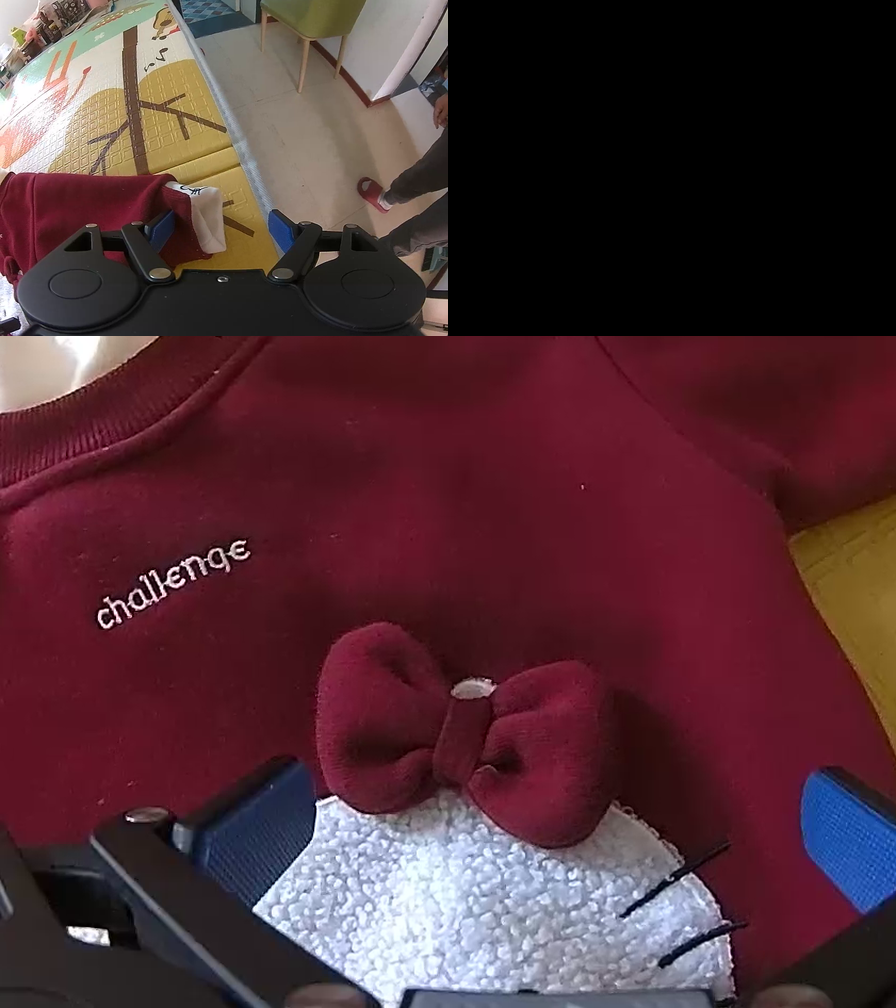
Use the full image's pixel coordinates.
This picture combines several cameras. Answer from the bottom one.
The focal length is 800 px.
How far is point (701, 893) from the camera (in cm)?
18.6
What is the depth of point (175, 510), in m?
0.204
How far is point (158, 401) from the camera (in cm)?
21.0
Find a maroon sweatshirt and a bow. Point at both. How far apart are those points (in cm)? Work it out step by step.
Maroon sweatshirt: pixel (390, 464), depth ≈ 22.0 cm
Bow: pixel (465, 752), depth ≈ 19.1 cm
Gap in the image plane ≈ 7.9 cm
Depth gap = 22.0 - 19.1 = 2.9 cm
Total distance = √(gap in the image plane² + depth gap²) = √(7.9² + 2.9²) = 8.4 cm
